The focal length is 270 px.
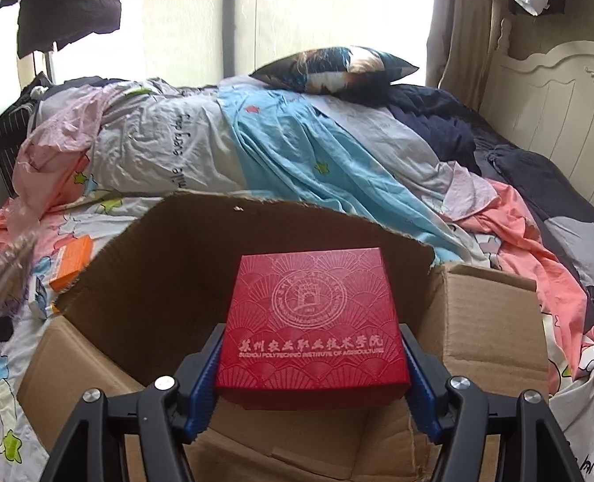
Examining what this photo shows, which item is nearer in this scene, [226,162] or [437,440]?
[437,440]

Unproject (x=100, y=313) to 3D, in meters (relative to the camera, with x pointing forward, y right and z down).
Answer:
(0.175, -0.163, 0.056)

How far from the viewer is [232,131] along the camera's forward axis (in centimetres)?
50.8

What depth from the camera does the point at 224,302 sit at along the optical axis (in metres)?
0.305

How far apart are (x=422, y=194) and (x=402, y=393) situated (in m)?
0.478

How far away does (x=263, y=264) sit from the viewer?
0.410 feet

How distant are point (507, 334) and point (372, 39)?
1.382 m

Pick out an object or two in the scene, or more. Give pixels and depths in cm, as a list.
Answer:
- red gift box (311,320): 9.9 cm

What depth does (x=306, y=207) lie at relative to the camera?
20.6 centimetres

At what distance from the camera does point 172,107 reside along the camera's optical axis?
0.520 meters

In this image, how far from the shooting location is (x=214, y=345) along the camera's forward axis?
0.309 feet

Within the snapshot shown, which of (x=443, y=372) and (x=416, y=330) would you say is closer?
(x=443, y=372)

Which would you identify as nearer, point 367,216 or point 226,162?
point 367,216

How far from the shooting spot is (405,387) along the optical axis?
0.256 feet

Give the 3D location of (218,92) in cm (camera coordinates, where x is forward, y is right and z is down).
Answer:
(66.7, -22.6, -42.3)

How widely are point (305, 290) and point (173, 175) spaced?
46.9cm

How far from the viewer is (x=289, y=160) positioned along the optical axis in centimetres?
51.3

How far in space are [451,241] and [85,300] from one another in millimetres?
478
